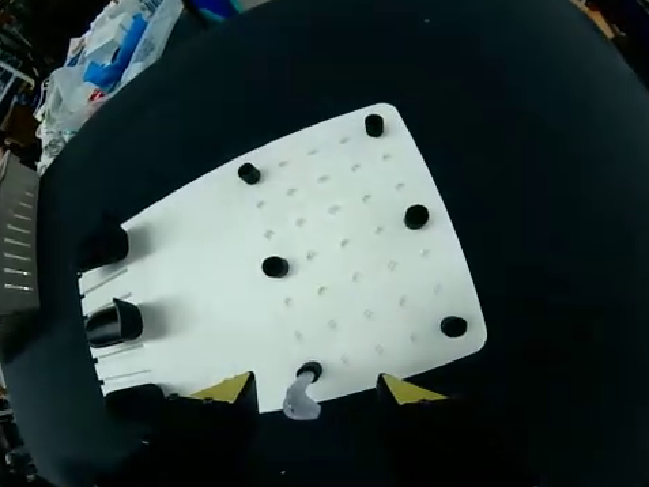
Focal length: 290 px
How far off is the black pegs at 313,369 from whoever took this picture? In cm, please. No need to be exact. 14 cm
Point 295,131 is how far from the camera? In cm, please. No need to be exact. 18 cm
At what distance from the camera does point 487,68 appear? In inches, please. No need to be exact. 7 in
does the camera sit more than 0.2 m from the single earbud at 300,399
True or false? False
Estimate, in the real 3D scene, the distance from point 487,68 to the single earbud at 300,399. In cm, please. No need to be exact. 26 cm
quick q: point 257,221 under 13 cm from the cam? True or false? False
